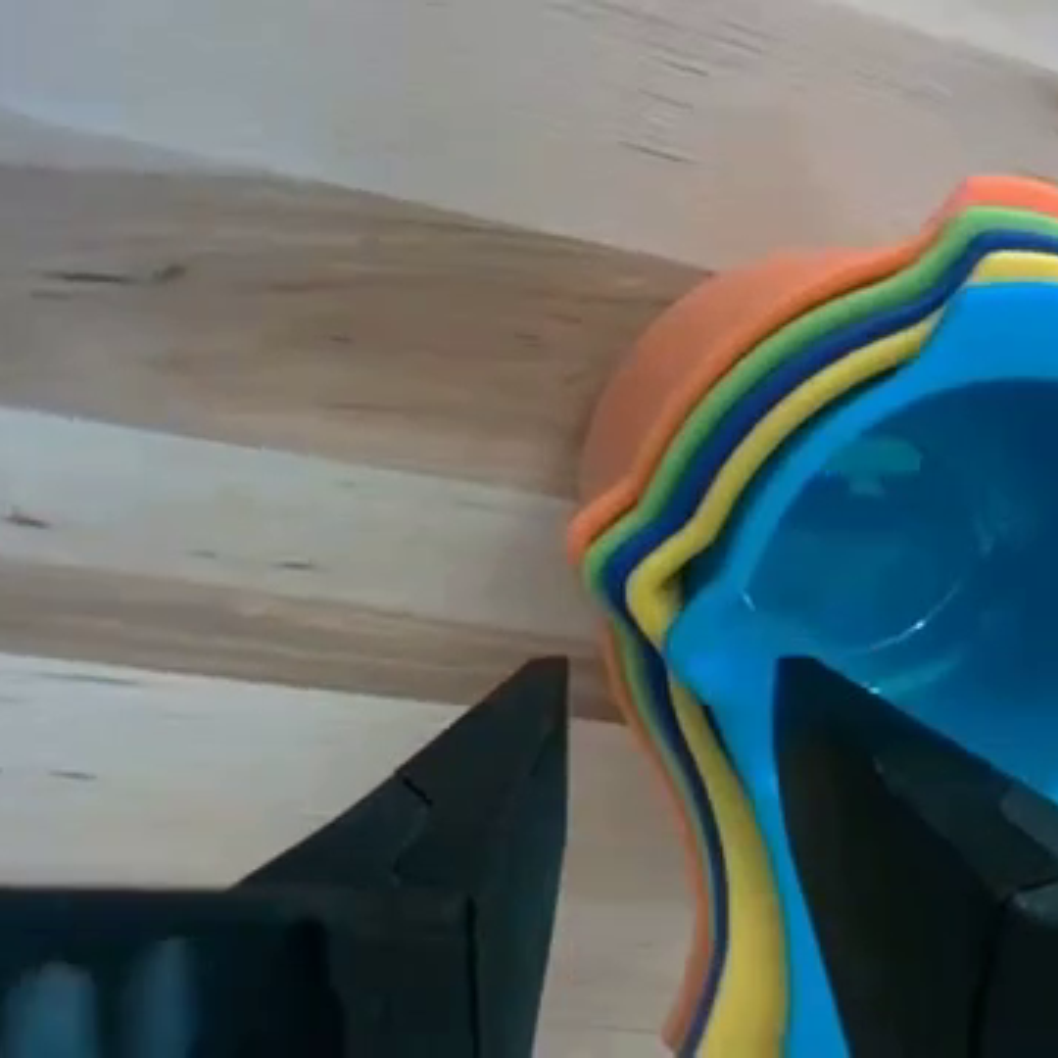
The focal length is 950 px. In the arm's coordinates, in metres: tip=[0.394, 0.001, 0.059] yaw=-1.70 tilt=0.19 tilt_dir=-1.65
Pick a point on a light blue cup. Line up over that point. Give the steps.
Light blue cup: pixel (965, 548)
Where the gripper would land: (684, 700)
Error right in the image ≈ 0.054 m
Error up in the image ≈ 0.003 m
Image right, in the arm's axes = (cos(yaw), sin(yaw)) = (cos(-1.70), sin(-1.70)) = (-0.129, -0.992)
Image up, in the arm's axes = (-sin(yaw), cos(yaw)) = (0.992, -0.129)
Move = error right × image right + error up × image up = 0.054 × (-0.129, -0.992) + 0.003 × (0.992, -0.129) = (-0.004, -0.054) m
Goal = tip + move = (0.394, 0.001) + (-0.004, -0.054) = (0.390, -0.053) m
Length of the move = √((-0.004)² + (-0.054)²) = 0.054 m
Already lined up (within 0.02 m)? 0.054 ≥ 0.02, so no
